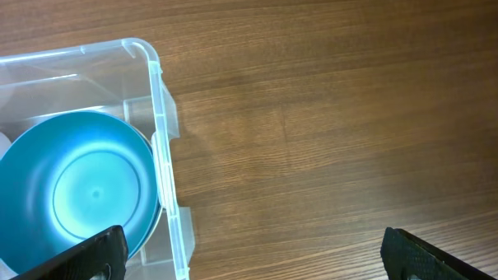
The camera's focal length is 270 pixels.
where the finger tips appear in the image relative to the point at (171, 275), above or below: above
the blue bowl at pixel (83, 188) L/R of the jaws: left
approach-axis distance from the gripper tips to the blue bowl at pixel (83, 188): 0.225m
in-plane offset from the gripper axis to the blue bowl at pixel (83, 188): left by 0.241m; down by 0.134m
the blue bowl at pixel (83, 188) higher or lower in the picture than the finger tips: higher
